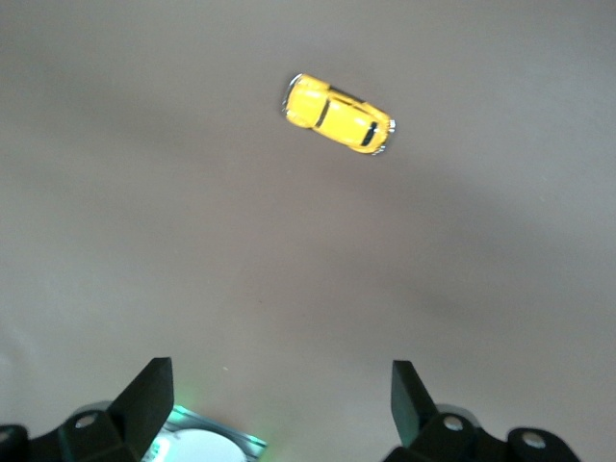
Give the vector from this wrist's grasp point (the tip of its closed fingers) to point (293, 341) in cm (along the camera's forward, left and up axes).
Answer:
(35.8, 1.3, -9.3)

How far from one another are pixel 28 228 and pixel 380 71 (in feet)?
1.56

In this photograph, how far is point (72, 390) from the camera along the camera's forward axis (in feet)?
2.01

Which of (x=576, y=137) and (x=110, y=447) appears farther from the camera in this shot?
(x=576, y=137)

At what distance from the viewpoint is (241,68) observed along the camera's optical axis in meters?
0.37

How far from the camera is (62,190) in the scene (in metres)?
0.45

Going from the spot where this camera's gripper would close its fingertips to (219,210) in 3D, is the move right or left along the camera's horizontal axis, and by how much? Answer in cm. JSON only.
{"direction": "left", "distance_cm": 9.7}

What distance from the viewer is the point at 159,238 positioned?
1.537ft

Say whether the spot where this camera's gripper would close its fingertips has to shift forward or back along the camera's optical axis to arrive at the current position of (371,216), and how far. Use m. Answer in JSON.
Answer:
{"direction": "forward", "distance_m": 0.266}

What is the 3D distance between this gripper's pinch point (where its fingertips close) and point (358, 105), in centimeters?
27.5

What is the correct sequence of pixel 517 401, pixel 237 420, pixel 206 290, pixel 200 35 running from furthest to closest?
pixel 237 420 → pixel 517 401 → pixel 206 290 → pixel 200 35

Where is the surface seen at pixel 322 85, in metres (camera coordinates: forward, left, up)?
(0.362, -0.012, 0.144)

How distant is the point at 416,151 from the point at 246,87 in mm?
189

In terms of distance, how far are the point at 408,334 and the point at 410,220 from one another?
0.17m

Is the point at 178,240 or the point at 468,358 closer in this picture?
the point at 178,240

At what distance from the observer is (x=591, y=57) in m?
0.34

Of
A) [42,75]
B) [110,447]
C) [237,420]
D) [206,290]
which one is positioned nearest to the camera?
[110,447]

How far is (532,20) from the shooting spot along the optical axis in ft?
1.09

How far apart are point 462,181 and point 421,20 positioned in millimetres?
166

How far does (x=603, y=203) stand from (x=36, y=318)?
0.76m

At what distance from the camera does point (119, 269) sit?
49.5cm

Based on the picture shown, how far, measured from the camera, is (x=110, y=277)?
50.2 centimetres

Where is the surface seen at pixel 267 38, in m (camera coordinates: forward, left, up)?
(0.359, 0.042, 0.188)

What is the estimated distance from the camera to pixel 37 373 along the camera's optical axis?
1.976 feet

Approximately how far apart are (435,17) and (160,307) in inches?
18.82

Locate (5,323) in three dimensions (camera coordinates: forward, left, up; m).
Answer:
(0.558, 0.462, -0.138)
